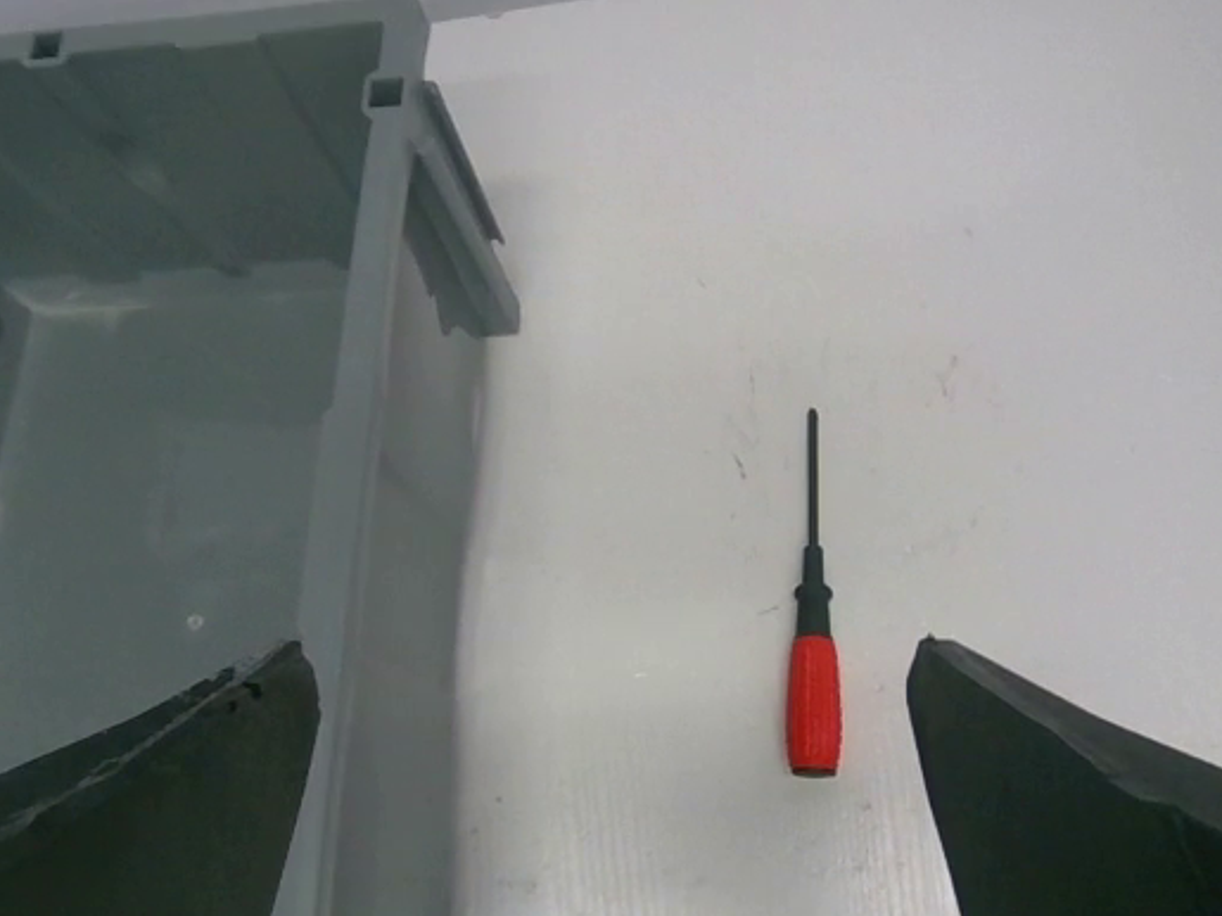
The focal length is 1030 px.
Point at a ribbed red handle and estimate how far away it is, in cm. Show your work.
Pixel: (812, 656)
Edge pixels: (815, 637), (815, 774)
Span in pixels = 774 − 637 = 137 px
Actual span ≈ 5.6 cm
Distance from the camera = focal length × actual span ÷ span in pixels = 1030 × 5.6 ÷ 137 = 42.1 cm
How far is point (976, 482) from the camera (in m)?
0.45
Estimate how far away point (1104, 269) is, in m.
0.47
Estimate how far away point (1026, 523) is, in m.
0.44
